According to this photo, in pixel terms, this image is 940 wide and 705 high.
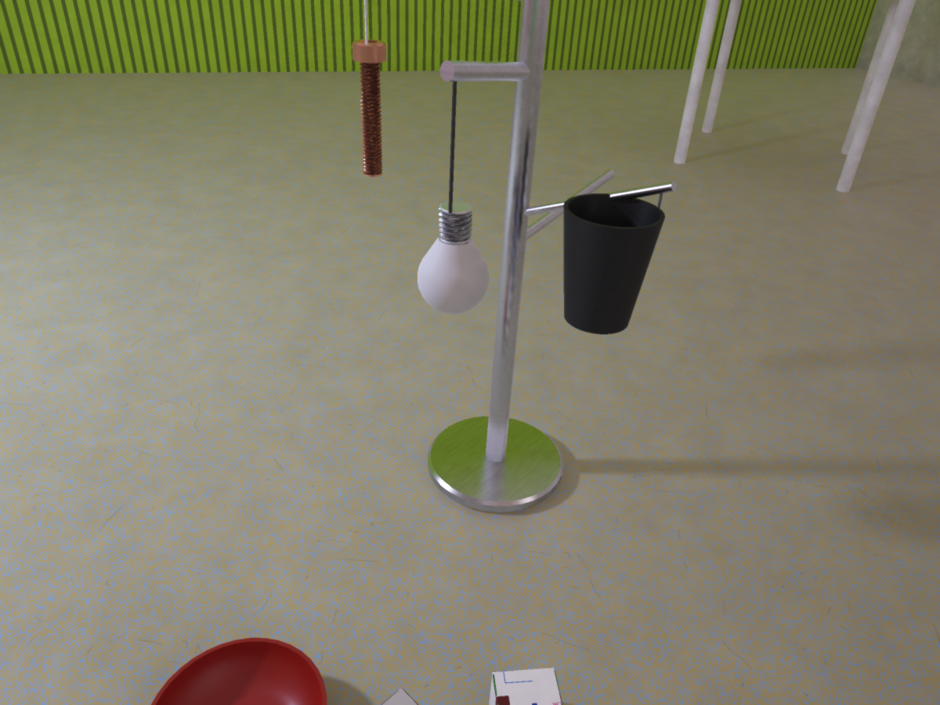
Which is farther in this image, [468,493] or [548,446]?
[548,446]

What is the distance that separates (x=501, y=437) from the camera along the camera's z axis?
686 mm

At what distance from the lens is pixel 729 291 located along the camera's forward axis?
1.106 m

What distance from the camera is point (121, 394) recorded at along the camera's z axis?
79.1 cm

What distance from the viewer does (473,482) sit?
0.674m

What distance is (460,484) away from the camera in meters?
0.670

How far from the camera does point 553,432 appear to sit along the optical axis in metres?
0.771

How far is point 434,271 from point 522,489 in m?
0.257

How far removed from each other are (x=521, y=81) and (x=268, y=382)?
48.5 cm

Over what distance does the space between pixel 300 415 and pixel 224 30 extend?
2.098m

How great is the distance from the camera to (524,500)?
657mm

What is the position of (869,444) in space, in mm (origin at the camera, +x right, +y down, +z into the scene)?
(454, 105, 779)

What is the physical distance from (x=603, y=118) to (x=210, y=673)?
1.969 meters

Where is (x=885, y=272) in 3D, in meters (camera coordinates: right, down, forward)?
(0.729, -0.141, 1.201)

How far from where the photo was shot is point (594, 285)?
0.477m

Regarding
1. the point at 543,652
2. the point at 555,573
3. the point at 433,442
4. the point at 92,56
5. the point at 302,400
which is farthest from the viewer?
the point at 92,56

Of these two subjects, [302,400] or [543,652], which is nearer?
[543,652]
